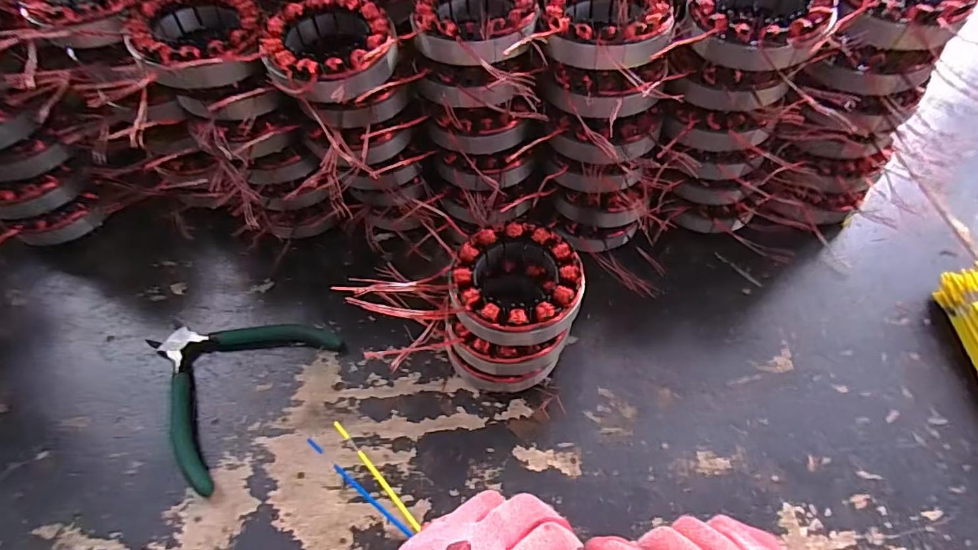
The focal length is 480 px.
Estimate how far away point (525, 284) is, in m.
0.311
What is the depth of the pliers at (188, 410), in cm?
37.3
